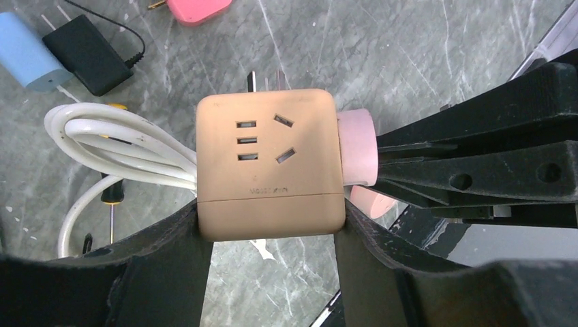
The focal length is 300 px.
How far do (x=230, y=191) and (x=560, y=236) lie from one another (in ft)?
2.247

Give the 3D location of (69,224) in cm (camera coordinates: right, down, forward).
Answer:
(-19.1, 5.1, 25.3)

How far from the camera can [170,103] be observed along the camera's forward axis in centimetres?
26.8

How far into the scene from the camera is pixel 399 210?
0.387m

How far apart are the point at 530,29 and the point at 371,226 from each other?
1.663 feet

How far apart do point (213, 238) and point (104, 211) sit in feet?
0.672

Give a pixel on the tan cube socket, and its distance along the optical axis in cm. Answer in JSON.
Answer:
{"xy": [269, 164], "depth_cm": 11.0}

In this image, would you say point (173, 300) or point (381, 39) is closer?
point (173, 300)

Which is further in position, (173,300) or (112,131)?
(112,131)

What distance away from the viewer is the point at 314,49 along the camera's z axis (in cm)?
30.9

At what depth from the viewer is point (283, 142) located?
111 millimetres

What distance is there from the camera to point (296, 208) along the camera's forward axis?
0.356ft

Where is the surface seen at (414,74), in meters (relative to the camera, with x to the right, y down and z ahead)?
(0.155, -0.112, 0.361)

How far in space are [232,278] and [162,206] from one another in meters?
0.109

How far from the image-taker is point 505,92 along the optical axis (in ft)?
0.417

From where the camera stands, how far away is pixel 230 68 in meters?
0.282

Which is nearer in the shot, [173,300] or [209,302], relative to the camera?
[173,300]

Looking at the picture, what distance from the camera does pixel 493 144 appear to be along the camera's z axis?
13.9 centimetres
